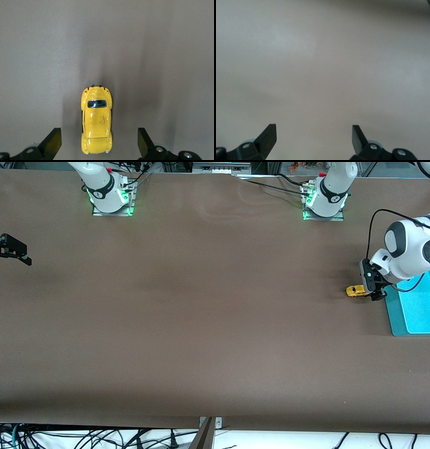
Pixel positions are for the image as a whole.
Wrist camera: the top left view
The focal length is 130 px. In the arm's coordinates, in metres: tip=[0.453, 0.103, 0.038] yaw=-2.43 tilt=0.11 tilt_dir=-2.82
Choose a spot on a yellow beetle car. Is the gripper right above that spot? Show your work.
Yellow beetle car: at (96, 125)
Where the gripper would land: (99, 129)
Error right in the picture ≈ -0.005 m
Error up in the picture ≈ 0.005 m
Picture right, in the arm's axes = (cos(yaw), sin(yaw)) = (cos(-2.43), sin(-2.43)) = (-0.757, -0.653)
Picture up, in the arm's axes = (-sin(yaw), cos(yaw)) = (0.653, -0.757)
Move = error right · picture right + error up · picture up = -0.005 · (-0.757, -0.653) + 0.005 · (0.653, -0.757) = (0.007, -0.001) m
Goal = tip + move = (0.453, 0.103) + (0.007, -0.001) = (0.460, 0.102) m
Distance to move = √(0.007² + (-0.001)²) = 0.007 m
Lined up (within 0.02 m)? 0.007 < 0.02, so yes
